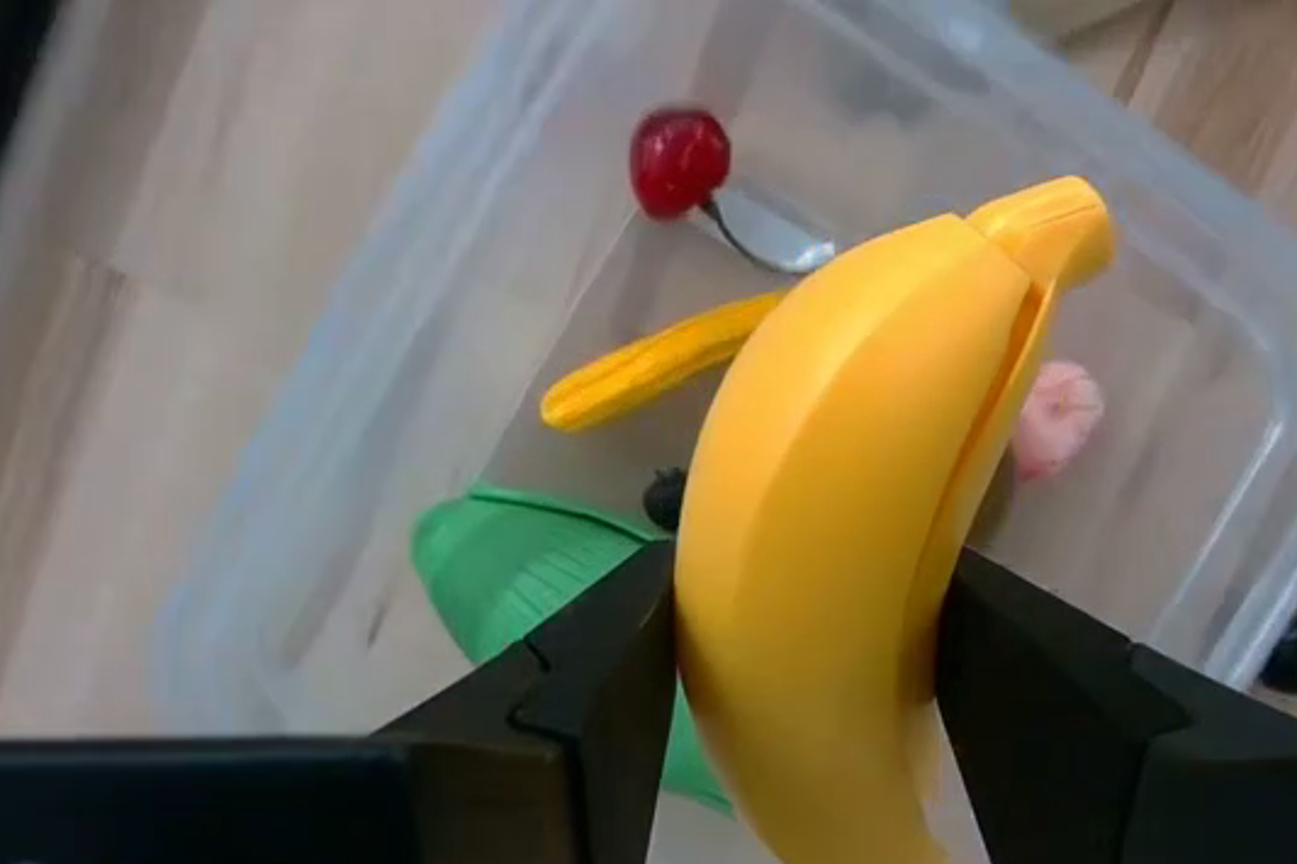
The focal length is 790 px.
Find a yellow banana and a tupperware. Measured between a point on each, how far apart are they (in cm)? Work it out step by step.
Yellow banana: at (838, 487), depth: about 7.7 cm
Tupperware: at (1276, 366), depth: about 21.5 cm
Gap in the image plane: about 14.0 cm
Depth gap = 21.5 - 7.7 = 13.8 cm
Total distance = sqrt(gap in the image plane^2 + depth gap^2) = sqrt(14.0^2 + 13.8^2) = 19.7 cm
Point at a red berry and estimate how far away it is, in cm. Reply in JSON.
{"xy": [680, 161], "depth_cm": 16.8}
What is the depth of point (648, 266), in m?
0.190
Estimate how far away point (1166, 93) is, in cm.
20.3
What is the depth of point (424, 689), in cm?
19.5
